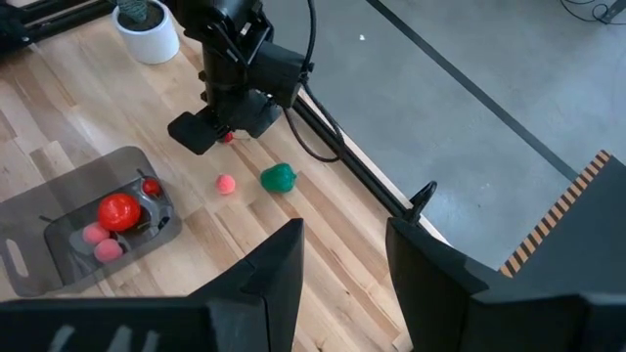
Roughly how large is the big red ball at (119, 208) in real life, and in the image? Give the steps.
True size ≈ 5.5 cm
Edges: (119, 194), (119, 231)
Size in pixels = 231 - 194 = 37 px
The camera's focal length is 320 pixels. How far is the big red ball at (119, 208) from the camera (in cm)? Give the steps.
Depth = focal length × true size / size in pixels = 320 × 5.5 / 37 = 47.6 cm
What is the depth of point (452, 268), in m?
0.068
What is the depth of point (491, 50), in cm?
202.2
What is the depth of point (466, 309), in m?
0.059
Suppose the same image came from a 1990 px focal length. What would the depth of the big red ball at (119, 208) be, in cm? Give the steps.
Depth = focal length × true size / size in pixels = 1990 × 5.5 / 37 = 295.8 cm
